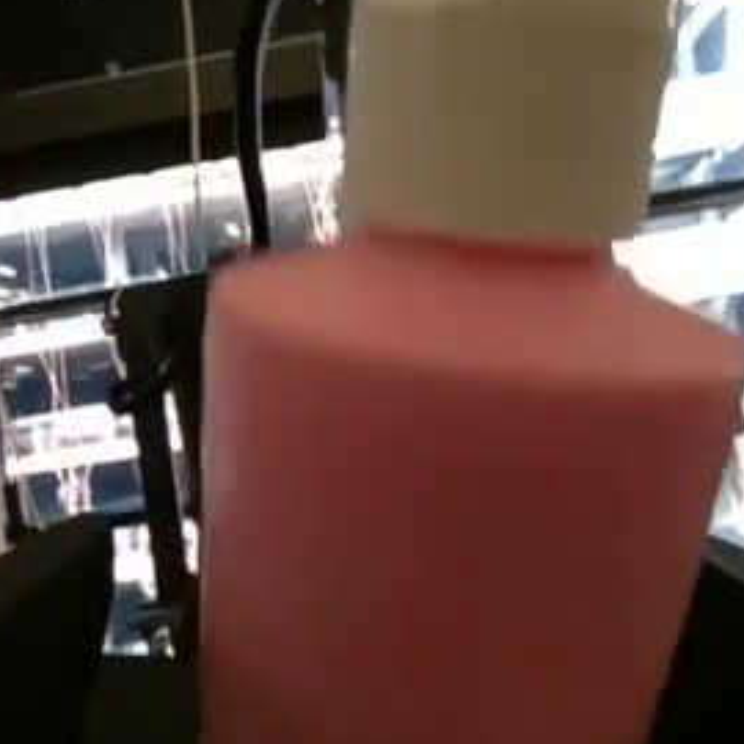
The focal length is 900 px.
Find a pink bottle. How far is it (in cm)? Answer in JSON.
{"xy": [475, 403], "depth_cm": 6.4}
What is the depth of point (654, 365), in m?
0.065
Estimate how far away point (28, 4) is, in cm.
311.0
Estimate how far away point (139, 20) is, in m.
3.065
